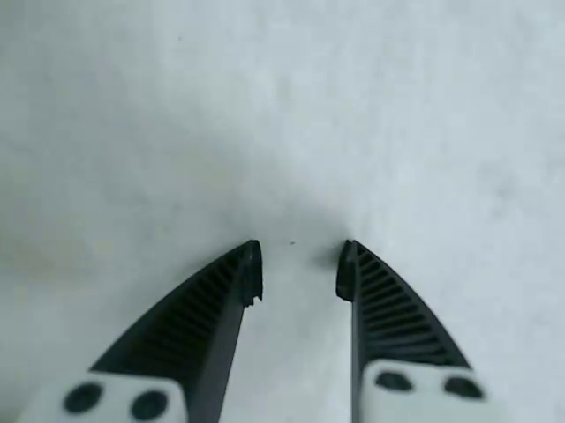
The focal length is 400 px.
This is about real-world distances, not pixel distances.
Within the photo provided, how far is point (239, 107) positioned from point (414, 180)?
59mm

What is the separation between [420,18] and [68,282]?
13.1 centimetres

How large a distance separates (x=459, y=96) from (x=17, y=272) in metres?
0.14

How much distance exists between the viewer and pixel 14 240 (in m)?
0.12

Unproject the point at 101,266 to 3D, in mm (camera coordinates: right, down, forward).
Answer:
(-58, 17, 123)

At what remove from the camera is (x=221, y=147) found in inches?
4.60

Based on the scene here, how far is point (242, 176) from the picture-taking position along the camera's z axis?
12.0cm

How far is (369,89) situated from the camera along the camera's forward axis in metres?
0.12

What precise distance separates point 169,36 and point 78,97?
30mm

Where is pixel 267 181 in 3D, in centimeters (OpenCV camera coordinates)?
(-0.7, -0.9, 12.1)

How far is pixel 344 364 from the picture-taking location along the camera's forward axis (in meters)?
0.14

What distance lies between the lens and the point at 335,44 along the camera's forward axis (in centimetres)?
11.2

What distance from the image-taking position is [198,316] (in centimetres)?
9.6

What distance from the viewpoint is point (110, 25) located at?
0.10 meters

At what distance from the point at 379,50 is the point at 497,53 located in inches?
1.42

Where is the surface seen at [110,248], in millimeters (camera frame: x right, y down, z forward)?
(-55, 11, 122)

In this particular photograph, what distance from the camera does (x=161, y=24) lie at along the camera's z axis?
0.11 meters

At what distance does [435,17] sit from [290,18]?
4.1cm
